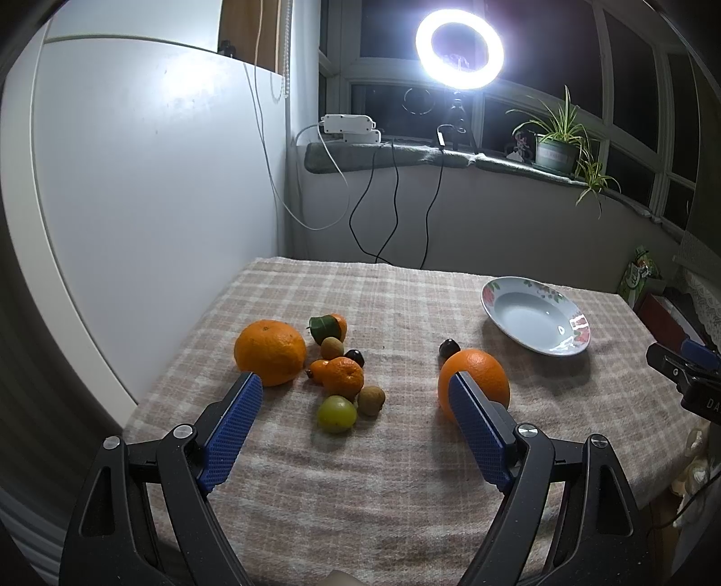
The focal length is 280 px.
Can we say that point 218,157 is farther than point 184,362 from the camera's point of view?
Yes

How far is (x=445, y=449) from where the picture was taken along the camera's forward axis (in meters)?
0.21

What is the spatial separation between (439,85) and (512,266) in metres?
1.01

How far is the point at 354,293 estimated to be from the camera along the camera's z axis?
0.41 metres

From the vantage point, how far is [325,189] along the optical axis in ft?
2.24

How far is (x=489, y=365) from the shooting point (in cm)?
21.6

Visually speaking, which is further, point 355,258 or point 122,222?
point 355,258

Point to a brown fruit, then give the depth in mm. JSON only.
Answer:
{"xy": [371, 399], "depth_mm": 236}

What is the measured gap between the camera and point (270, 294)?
15.98 inches

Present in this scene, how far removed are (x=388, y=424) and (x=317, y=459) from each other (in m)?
0.07

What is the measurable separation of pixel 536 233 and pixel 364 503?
79.6 centimetres

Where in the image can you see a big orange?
(477, 376)

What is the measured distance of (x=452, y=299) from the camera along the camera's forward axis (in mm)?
403

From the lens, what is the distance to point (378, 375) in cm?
28.5

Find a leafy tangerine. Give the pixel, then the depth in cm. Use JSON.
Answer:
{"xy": [330, 326], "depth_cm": 30.2}

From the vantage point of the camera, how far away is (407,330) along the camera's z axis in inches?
13.62

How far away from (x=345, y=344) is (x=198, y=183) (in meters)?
0.31

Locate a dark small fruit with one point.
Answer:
[449, 348]

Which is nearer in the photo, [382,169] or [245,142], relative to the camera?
[245,142]

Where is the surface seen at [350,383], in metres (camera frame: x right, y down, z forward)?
(-0.005, 0.075, 0.240)

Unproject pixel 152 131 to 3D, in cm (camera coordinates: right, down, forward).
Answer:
(-23.9, -19.8, 21.5)

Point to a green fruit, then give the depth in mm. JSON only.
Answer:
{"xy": [335, 414], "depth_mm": 218}

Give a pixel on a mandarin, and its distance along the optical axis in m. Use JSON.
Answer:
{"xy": [343, 377], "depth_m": 0.241}
